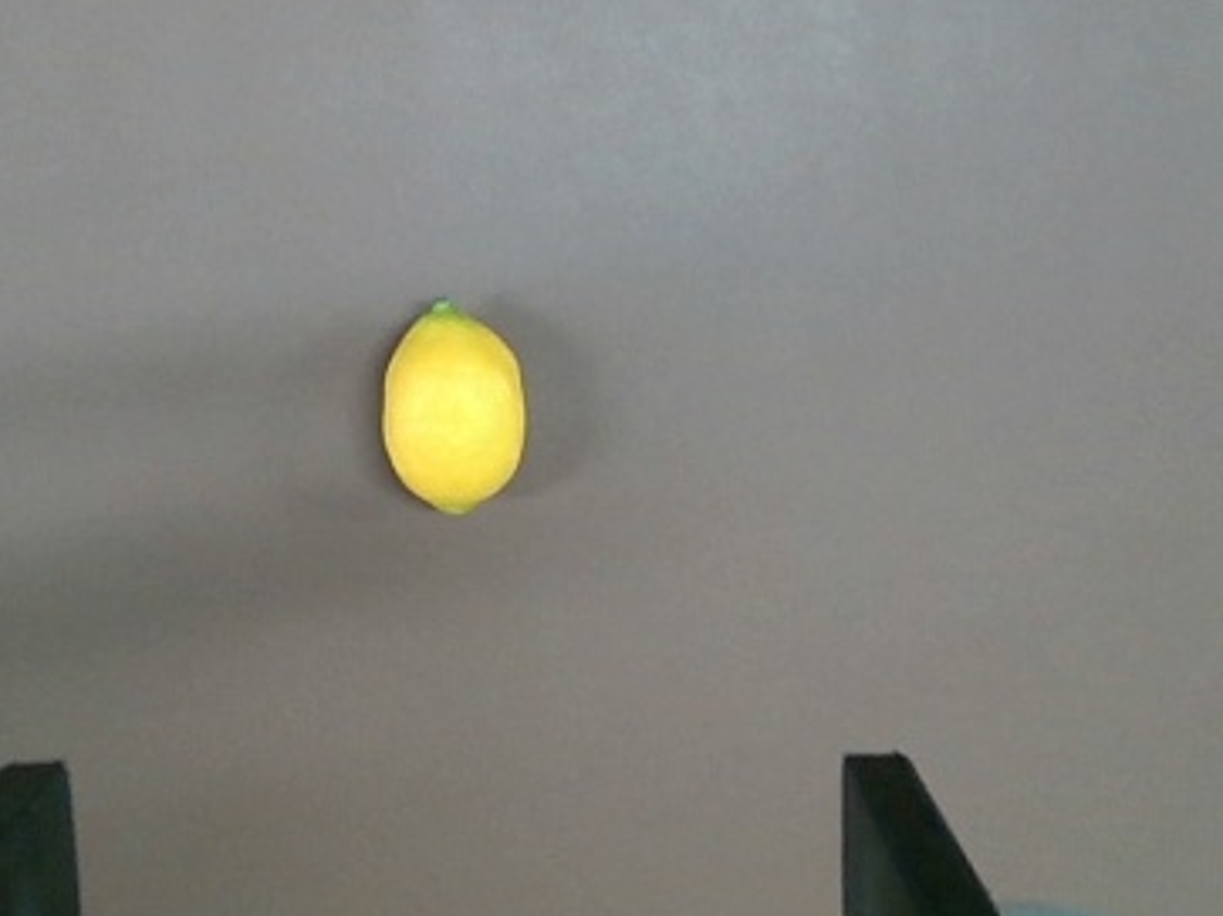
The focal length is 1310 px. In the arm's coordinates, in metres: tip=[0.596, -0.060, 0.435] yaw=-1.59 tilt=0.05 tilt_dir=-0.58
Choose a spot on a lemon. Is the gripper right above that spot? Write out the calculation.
Lemon: at (454, 393)
Going straight down, the gripper lands at: (491, 371)
Gap right in the image: about -0.016 m
Gap up in the image: about -0.008 m
Image right, in the arm's axes = (cos(yaw), sin(yaw)) = (cos(-1.59), sin(-1.59)) = (-0.019, -1.000)
Image up, in the arm's axes = (-sin(yaw), cos(yaw)) = (1.000, -0.019)
Move = gap right * image right + gap up * image up = -0.016 * (-0.019, -1.000) + (-0.008) * (1.000, -0.019) = (-0.008, 0.016) m
New position = tip + move = (0.596, -0.060) + (-0.008, 0.016) = (0.588, -0.044) m
Length of the move = sqrt((-0.008)^2 + 0.016^2) = 0.018 m
Lined up (within 0.02 m)? 0.018 < 0.02, so yes
